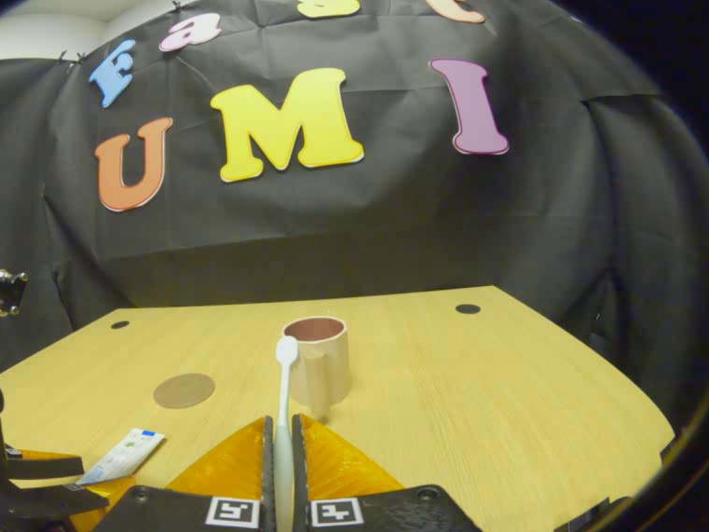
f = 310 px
**Question:** Pixel x=226, y=456 or pixel x=184, y=290: which one is nearer the camera?
**Answer:** pixel x=226, y=456

**Question:** Pixel x=87, y=394 or pixel x=472, y=206: which one is nearer the camera?
**Answer:** pixel x=87, y=394

**Question:** Pixel x=379, y=91 or pixel x=146, y=279: which one is nearer the camera?
**Answer:** pixel x=379, y=91

**Question:** i need the depth for pixel x=471, y=169
**Answer:** about 25 in

**Question:** If you measured straight from pixel x=379, y=91 to pixel x=184, y=290 with a ruler, what would you get?
**Answer:** about 31 in

**Question:** How far is pixel x=87, y=394 located from pixel x=226, y=456?
**Answer:** about 17 in

**Question:** Measure the straight-line distance from pixel x=146, y=279 to pixel x=471, y=169.
**Answer:** about 37 in

